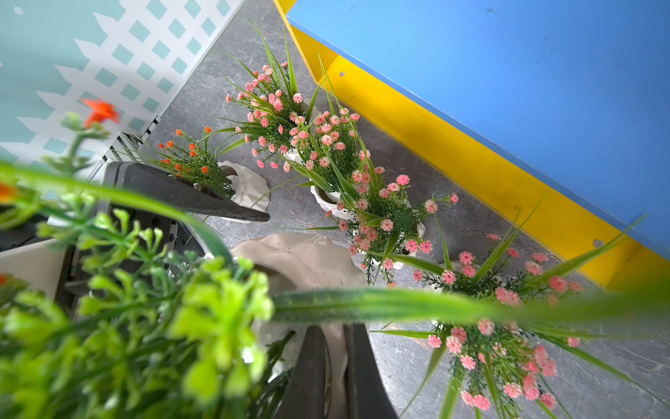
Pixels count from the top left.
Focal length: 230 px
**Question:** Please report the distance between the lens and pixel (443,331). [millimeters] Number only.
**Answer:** 195

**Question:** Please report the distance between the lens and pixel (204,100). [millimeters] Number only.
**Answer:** 532

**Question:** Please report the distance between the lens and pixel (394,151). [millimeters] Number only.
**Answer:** 386

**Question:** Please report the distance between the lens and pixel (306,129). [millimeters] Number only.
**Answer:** 245

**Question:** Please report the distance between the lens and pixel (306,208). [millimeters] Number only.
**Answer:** 412

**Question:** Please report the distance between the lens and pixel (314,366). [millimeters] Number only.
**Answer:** 72

